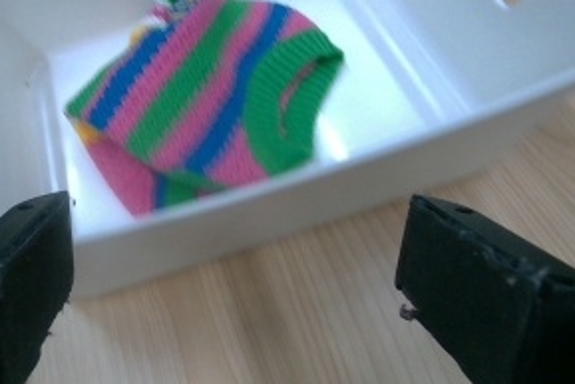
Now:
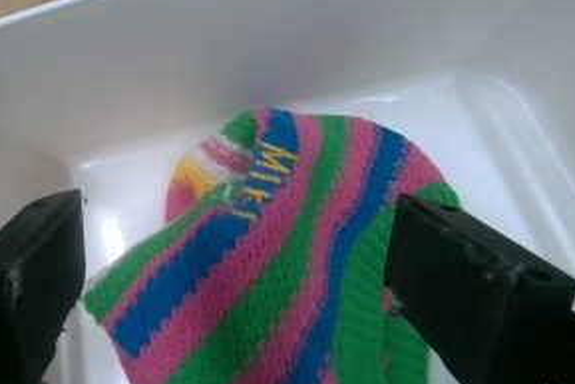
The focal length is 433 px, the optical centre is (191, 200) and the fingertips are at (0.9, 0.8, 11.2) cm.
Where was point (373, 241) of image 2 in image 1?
[269, 62]
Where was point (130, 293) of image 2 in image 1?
[99, 91]
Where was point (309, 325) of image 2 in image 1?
[223, 98]
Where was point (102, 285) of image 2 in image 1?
[79, 95]
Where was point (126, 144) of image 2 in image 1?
[90, 38]
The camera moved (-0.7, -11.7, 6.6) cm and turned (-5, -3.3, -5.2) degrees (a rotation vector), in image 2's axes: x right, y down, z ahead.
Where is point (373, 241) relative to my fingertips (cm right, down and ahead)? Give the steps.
Match in image 1: (269, 62)
Lens distortion: small
Without the rotation = (269, 62) rotated by (5, 3.3, 5.2) degrees = (313, 26)
Disparity in y = 26 - 241 = -215 px
Pixels from centre = 26 - 200 = -174 px
Depth = (focal length * move down - pixels from centre * move ahead) / disparity = (433 * (-11.7) - (-174) * 6.6) / (-215) = (-5066.1 - (-1148.4)) / (-215) = -3917.7 / (-215) = 18.2 cm
Right of the camera = (x - centre x) * depth / focal length = (373 - 191) * 18.2 / 433 = 7.6 cm
Down from the camera = (y - centre y) * depth / focal length = (241 - 200) * 18.2 / 433 = 1.7 cm
From the fingertips = (right, down, depth) - fingertips = (7.6, 1.7, 18.2) - (0.9, 0.8, 11.2) = (6.7, 0.9, 7.0) cm
Is that point where the fingertips would close? no
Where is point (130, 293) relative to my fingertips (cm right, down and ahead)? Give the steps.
Match in image 1: (99, 91)
Lens distortion: small
Without the rotation = (99, 91) rotated by (5, 3.3, 5.2) degrees = (135, 44)
Disparity in y = 44 - 293 = -249 px
Pixels from centre = 44 - 200 = -156 px
Depth = (focal length * move down - pixels from centre * move ahead) / disparity = (433 * (-11.7) - (-156) * 6.6) / (-249) = (-5066.1 - (-1029.6)) / (-249) = -4036.5 / (-249) = 16.2 cm
Right of the camera = (x - centre x) * depth / focal length = (130 - 191) * 16.2 / 433 = -2.3 cm
Down from the camera = (y - centre y) * depth / focal length = (293 - 200) * 16.2 / 433 = 3.5 cm
From the fingertips = (right, down, depth) - fingertips = (-2.3, 3.5, 16.2) - (0.9, 0.8, 11.2) = (-3.2, 2.7, 5.0) cm
Is that point where the fingertips would close? no
